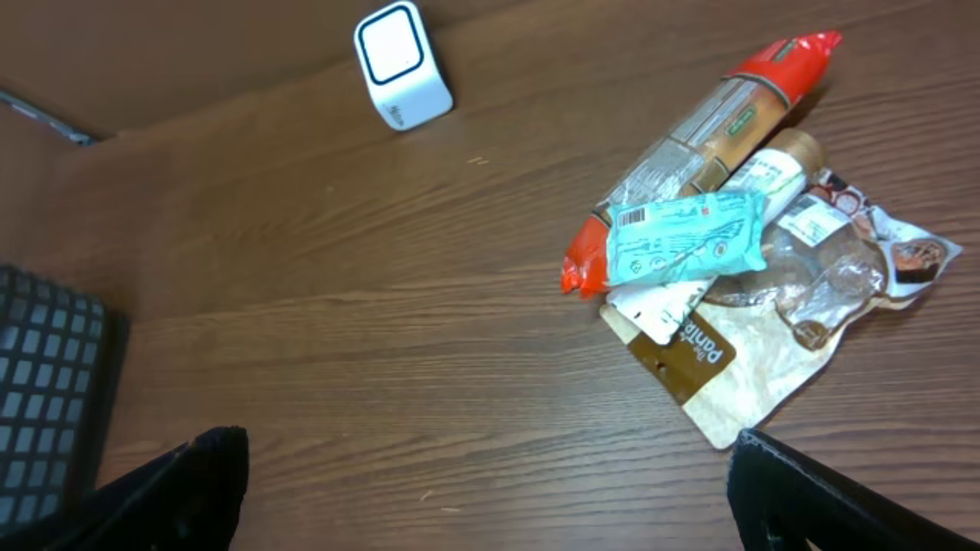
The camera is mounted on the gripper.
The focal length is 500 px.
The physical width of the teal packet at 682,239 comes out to sixty-seven millimetres.
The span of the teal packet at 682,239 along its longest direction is one hundred seventeen millimetres.
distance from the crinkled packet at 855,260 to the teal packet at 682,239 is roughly one hundred twenty-four millimetres
